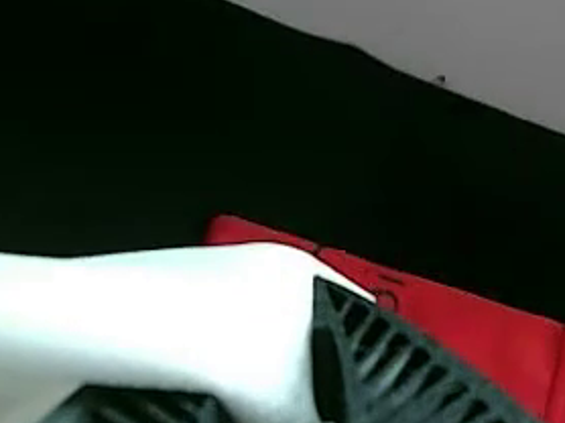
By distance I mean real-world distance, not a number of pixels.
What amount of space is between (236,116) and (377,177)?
0.074 m

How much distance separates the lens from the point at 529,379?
1.345ft

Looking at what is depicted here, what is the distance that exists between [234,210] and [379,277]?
0.070m

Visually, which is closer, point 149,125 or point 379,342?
point 379,342

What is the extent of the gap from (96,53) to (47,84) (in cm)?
3.0

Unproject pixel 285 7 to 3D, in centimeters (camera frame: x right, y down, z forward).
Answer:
(0.1, -10.7, 47.6)

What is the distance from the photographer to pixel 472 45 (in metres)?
0.475

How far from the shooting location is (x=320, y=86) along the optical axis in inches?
18.27

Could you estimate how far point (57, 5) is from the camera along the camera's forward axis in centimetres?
43.2

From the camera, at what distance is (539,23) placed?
1.491 feet

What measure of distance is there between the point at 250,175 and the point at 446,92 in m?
0.136

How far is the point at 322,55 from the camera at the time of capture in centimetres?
47.6

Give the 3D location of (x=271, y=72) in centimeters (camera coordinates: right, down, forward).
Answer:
(-0.6, -7.0, 45.8)

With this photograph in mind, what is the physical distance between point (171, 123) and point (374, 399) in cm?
33.1

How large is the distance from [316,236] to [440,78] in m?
0.137

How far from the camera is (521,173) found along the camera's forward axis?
0.483 m

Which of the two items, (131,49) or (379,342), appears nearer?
(379,342)

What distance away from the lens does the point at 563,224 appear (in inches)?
18.67

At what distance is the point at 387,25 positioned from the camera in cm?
47.4

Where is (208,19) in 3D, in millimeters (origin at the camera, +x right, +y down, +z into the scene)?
(-37, -97, 461)

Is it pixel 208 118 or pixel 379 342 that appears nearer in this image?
pixel 379 342
